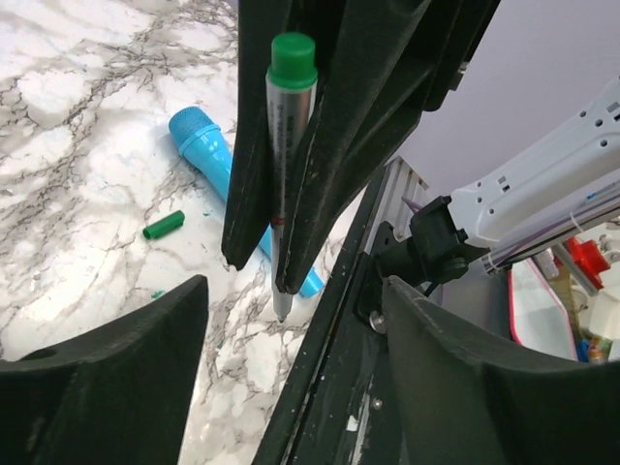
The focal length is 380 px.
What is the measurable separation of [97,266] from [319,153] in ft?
0.893

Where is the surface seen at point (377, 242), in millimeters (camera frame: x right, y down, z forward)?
(97, 8, 570)

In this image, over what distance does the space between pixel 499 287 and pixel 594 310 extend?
190.0 centimetres

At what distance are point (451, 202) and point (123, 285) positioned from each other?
34.7 cm

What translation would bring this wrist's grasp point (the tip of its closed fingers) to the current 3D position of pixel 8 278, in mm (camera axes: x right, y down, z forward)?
(-201, 10, 107)

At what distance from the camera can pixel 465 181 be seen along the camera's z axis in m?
0.742

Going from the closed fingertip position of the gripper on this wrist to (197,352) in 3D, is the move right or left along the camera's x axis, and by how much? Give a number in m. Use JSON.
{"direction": "left", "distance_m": 0.034}

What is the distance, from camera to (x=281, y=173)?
0.099m

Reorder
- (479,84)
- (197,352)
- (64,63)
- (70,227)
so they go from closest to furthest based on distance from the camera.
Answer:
(197,352), (70,227), (64,63), (479,84)

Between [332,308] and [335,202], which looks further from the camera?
[332,308]

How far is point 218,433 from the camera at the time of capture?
0.297m

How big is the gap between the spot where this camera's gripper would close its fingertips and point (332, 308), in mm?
313

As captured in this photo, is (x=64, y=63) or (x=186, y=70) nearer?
(x=64, y=63)

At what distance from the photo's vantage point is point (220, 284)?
1.191 ft

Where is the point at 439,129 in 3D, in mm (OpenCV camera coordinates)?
(233, -198, 697)

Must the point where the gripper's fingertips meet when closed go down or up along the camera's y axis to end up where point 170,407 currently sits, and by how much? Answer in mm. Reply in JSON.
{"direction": "down", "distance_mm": 30}

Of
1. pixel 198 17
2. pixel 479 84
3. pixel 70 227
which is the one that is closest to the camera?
pixel 70 227

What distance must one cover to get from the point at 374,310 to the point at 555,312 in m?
0.679

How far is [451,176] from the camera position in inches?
29.38

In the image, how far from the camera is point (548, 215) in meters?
0.723

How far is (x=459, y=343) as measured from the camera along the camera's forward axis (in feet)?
0.268

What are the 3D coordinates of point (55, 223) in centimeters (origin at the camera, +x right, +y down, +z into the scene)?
(-19.9, -1.1, 29.2)

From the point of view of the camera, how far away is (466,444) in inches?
2.85

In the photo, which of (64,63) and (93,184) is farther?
(64,63)

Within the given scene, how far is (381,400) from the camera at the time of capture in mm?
422

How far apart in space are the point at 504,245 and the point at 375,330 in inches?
17.67

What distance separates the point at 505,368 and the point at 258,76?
3.07 inches
